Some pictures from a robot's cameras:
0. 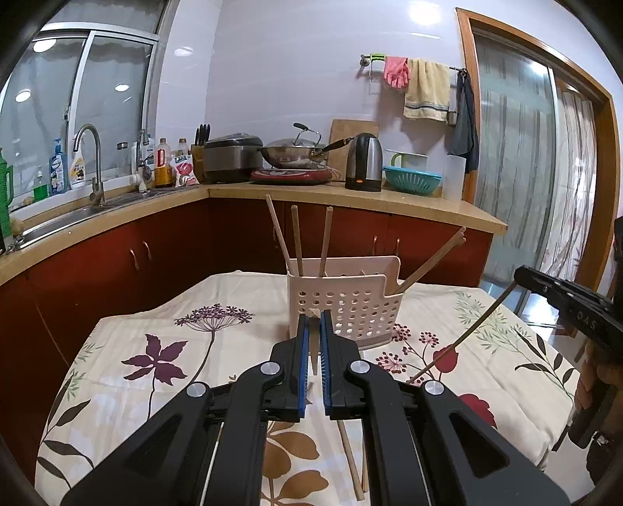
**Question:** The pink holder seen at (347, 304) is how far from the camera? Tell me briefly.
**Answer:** Estimated at 0.338m.

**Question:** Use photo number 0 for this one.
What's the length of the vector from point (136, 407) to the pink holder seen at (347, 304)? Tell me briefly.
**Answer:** Just about 0.353m.

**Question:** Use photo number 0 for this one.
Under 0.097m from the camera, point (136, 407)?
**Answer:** Nope.

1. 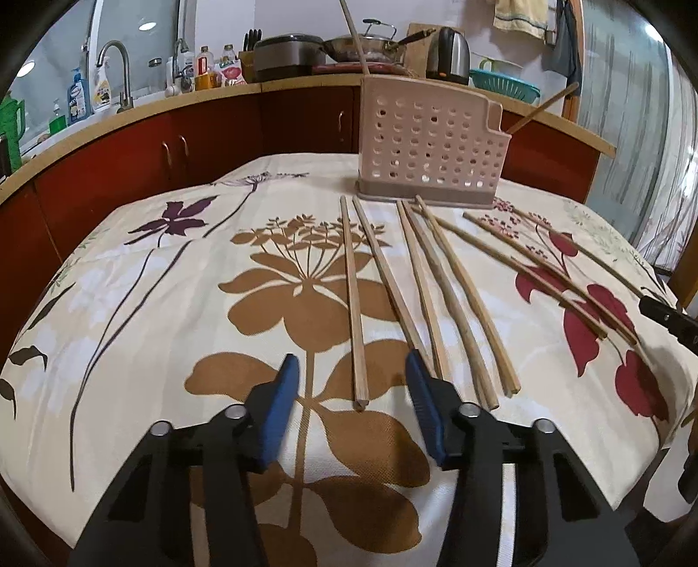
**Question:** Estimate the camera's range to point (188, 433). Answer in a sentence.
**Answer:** Its depth is about 0.065m.

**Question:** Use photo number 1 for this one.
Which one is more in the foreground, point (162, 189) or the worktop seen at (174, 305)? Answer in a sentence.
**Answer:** It's the worktop seen at (174, 305).

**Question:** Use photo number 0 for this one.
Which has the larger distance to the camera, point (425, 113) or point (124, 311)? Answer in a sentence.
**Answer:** Point (425, 113) lies farther out.

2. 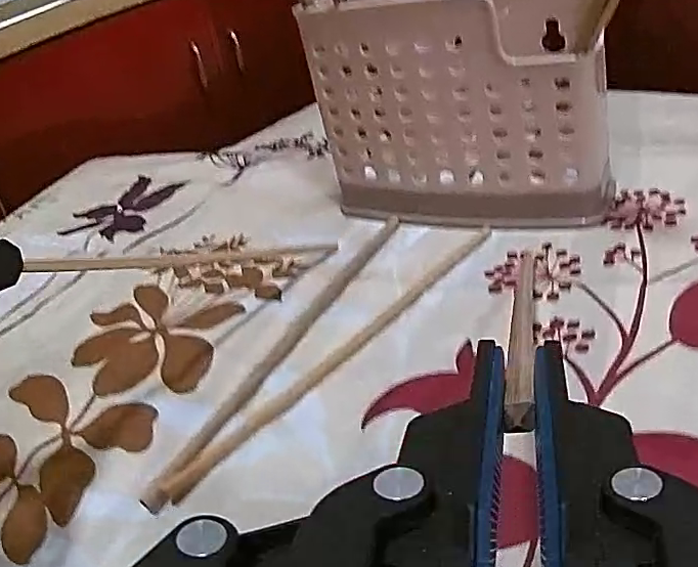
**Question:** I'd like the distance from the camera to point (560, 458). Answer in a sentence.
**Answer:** That's 0.086m.

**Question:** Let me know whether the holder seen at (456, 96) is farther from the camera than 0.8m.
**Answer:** Nope.

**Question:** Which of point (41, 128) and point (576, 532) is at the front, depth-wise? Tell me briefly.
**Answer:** Point (576, 532), I think.

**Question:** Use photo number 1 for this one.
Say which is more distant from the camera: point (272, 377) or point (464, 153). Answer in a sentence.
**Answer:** The farther one is point (464, 153).

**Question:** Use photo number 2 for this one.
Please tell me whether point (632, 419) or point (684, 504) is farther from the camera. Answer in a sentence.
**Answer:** Point (632, 419) is deeper.

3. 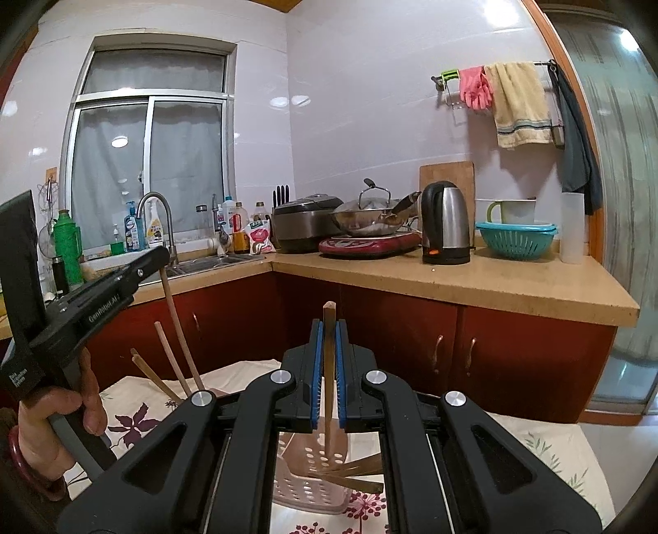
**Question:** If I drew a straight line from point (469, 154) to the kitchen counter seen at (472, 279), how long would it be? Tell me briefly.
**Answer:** Around 0.661m, point to point.

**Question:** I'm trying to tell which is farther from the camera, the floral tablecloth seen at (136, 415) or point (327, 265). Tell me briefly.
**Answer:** Farther: point (327, 265)

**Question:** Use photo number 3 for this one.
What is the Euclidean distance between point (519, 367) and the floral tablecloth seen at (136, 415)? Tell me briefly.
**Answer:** Around 0.811m, point to point.

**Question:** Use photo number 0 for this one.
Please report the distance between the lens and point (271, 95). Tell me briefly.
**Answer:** Roughly 1.180m from the viewpoint.

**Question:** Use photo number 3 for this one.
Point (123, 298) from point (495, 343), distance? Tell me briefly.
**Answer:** Roughly 0.582m in a straight line.

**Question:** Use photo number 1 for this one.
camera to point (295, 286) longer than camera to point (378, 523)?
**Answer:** Yep.

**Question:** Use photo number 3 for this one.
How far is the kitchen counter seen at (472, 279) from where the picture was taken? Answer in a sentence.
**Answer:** The camera is 0.492m from the kitchen counter seen at (472, 279).

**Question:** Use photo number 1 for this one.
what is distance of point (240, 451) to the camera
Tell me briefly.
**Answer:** 0.063m or so.

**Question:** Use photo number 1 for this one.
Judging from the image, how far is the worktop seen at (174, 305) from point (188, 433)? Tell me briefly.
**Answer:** roughly 0.131m

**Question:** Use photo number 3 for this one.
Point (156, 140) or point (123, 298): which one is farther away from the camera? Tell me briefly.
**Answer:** Farther: point (156, 140)

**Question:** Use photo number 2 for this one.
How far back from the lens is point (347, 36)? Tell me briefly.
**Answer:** Looks like 0.355m.

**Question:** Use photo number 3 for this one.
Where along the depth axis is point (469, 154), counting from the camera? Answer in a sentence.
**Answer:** That's 0.855m.

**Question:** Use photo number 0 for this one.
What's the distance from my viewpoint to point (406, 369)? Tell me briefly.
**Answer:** Somewhere near 0.340m.

